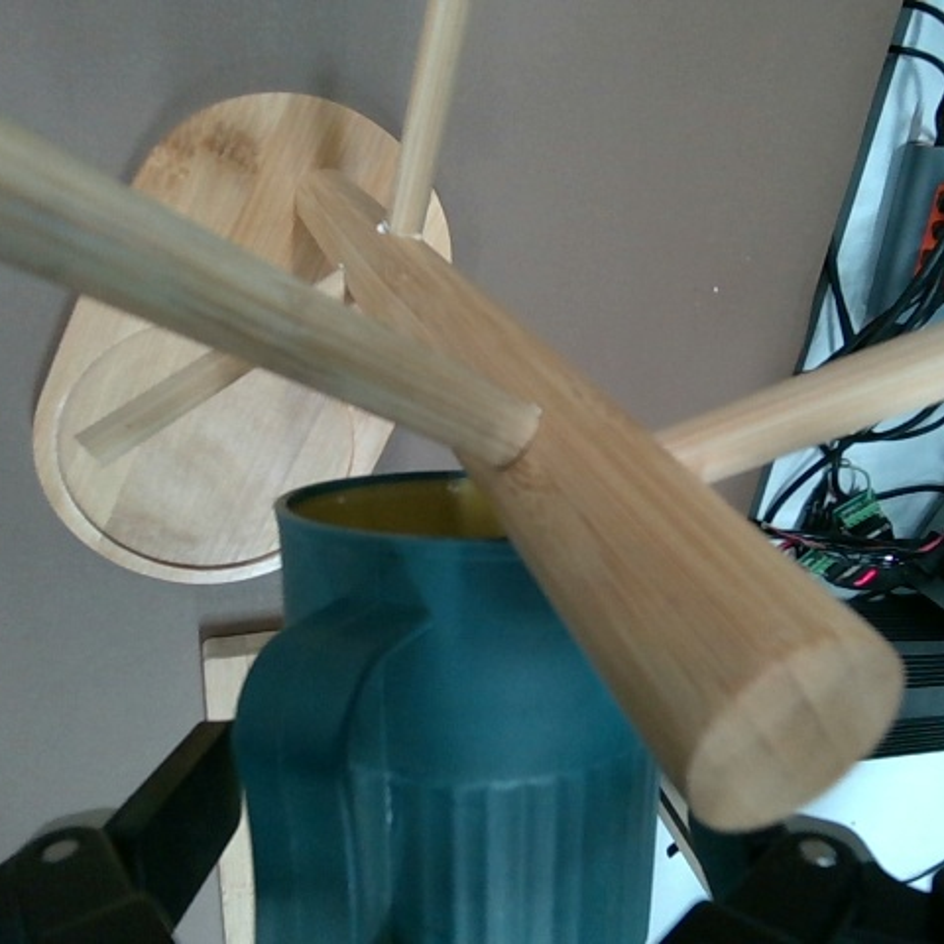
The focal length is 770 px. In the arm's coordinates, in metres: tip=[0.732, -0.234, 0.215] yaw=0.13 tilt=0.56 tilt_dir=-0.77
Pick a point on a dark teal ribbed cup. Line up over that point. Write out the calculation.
Dark teal ribbed cup: at (451, 785)
Spot straight below the gripper: (312, 404)
Offset right in the picture: about -0.011 m (measured in the arm's xy plane; from this camera angle, the point appears right of the landing spot)
Offset up in the picture: about 0.039 m (measured in the arm's xy plane; from this camera angle, the point appears below the landing spot)
Picture right, in the arm's axes = (cos(yaw), sin(yaw)) = (cos(0.13), sin(0.13)) = (0.992, 0.130)
Picture up, in the arm's axes = (-sin(yaw), cos(yaw)) = (-0.130, 0.992)
Move = offset right * picture right + offset up * picture up = -0.011 * (0.992, 0.130) + 0.039 * (-0.130, 0.992) = (-0.016, 0.037) m
New position = tip + move = (0.732, -0.234) + (-0.016, 0.037) = (0.716, -0.197) m
Distance to move = sqrt((-0.016)^2 + 0.037^2) = 0.040 m
Lined up to begin with (within 0.02 m)? 0.040 >= 0.02, so no
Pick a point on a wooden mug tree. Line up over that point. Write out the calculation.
Wooden mug tree: at (756, 687)
Spot straight below the gripper: (312, 404)
Offset right in the picture: about 0.006 m
Offset up in the picture: about 0.087 m (measured in the arm's xy plane; from this camera angle, the point appears below the landing spot)
Picture right, in the arm's axes = (cos(yaw), sin(yaw)) = (cos(0.13), sin(0.13)) = (0.992, 0.130)
Picture up, in the arm's axes = (-sin(yaw), cos(yaw)) = (-0.130, 0.992)
Move = offset right * picture right + offset up * picture up = 0.006 * (0.992, 0.130) + 0.087 * (-0.130, 0.992) = (-0.005, 0.087) m
New position = tip + move = (0.732, -0.234) + (-0.005, 0.087) = (0.727, -0.147) m
Distance to move = sqrt((-0.005)^2 + 0.087^2) = 0.087 m
Lined up to begin with (within 0.02 m)? 0.087 >= 0.02, so no
